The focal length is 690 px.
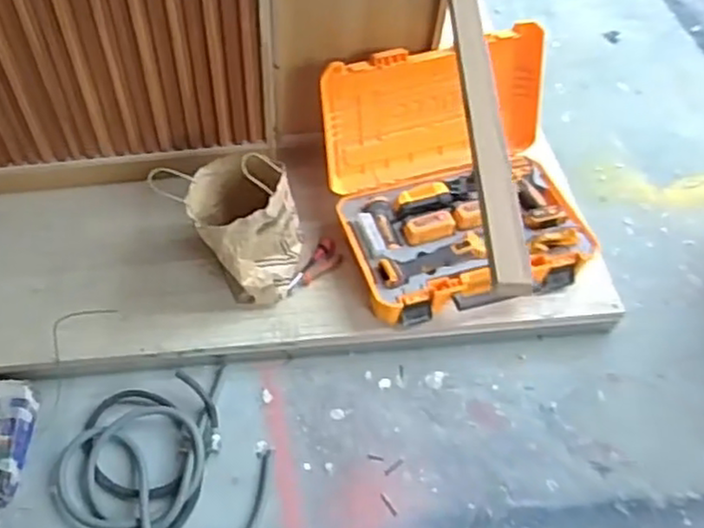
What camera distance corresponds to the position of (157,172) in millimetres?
1520

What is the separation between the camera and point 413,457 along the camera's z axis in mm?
1560

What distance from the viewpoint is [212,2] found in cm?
142.4

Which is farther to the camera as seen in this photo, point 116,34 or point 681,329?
point 681,329

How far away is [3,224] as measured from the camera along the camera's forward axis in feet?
5.533

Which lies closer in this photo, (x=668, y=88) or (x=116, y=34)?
(x=116, y=34)

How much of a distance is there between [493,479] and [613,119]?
114.8 centimetres

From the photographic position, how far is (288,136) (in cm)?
177.4

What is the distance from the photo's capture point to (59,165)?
172.4cm

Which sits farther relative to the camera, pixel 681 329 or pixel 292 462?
pixel 681 329

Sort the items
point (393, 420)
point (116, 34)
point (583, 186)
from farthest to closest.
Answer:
point (583, 186)
point (393, 420)
point (116, 34)

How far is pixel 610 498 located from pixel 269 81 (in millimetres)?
1172

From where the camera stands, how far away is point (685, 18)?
7.991 feet

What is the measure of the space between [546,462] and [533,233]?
50.7 cm

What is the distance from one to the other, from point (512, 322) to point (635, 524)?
0.457 m

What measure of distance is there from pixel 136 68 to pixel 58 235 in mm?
487

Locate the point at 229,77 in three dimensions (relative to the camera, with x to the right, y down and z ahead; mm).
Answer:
(-301, -453, 1606)

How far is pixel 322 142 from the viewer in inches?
66.47

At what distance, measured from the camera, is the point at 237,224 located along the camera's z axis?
56.92 inches

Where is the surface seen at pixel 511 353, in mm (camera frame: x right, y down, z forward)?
(365, 207, 1749)

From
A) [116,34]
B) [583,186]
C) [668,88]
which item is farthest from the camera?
[668,88]

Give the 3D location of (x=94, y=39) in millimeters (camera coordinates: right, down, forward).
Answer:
(-584, -511, 1451)

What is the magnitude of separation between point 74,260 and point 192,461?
0.587 m
